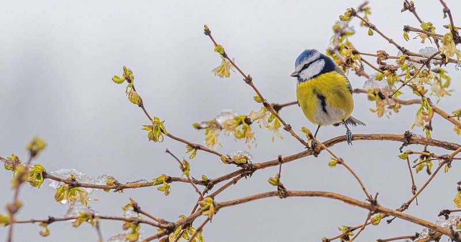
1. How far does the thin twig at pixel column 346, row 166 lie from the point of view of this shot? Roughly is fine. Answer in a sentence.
The range from the camera to the thin twig at pixel column 346, row 166 is 0.62 meters.
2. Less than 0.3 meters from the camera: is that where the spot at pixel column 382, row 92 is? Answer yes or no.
No.
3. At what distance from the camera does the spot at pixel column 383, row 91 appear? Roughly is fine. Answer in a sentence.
The camera sees the spot at pixel column 383, row 91 at a depth of 0.69 meters.
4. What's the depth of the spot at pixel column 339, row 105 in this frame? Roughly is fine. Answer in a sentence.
Relative to the camera, the spot at pixel column 339, row 105 sits at a depth of 0.91 meters.
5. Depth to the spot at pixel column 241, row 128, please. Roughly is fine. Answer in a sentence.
The distance between the camera and the spot at pixel column 241, row 128 comes out to 0.66 meters.
